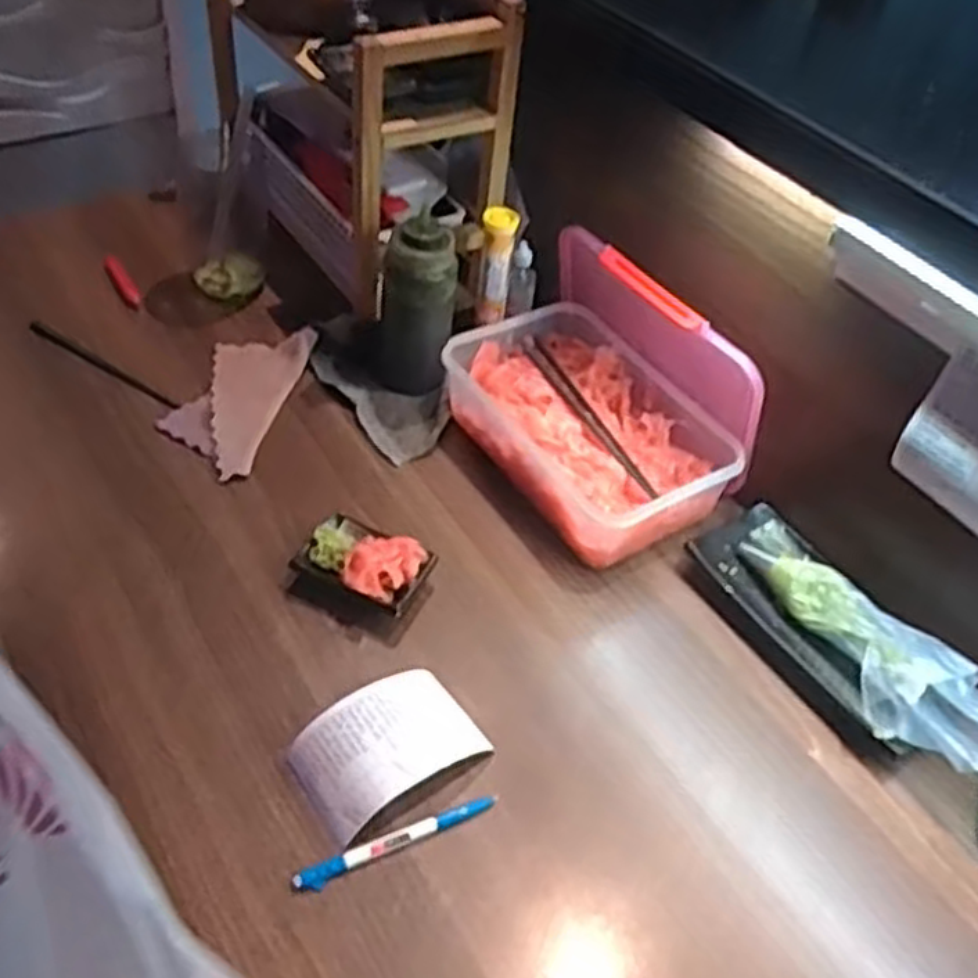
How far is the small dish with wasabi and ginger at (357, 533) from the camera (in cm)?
75.9
